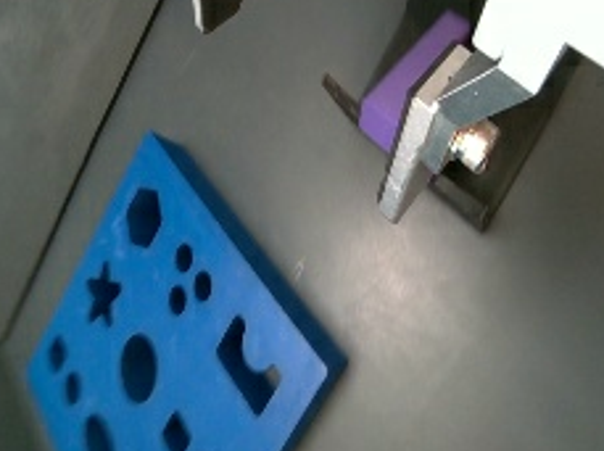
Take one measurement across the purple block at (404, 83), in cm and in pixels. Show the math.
Actual size ≈ 10.2 cm
Edge pixels: (368, 135), (453, 14)
Size in the image = sqrt((453 - 368)^2 + (135 - 14)^2) = 148 px
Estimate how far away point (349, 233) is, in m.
0.34
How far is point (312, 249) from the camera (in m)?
0.35
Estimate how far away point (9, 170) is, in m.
0.46
